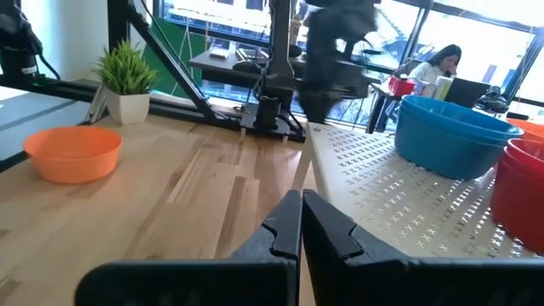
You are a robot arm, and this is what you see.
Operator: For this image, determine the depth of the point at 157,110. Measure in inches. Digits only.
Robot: 26.8
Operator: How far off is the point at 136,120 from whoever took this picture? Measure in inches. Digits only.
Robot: 23.9
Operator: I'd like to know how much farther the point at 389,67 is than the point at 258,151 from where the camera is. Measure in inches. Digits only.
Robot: 112.8
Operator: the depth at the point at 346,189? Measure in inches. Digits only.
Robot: 8.5
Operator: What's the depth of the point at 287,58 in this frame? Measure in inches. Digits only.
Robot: 24.8
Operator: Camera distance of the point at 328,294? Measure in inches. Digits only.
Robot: 2.8
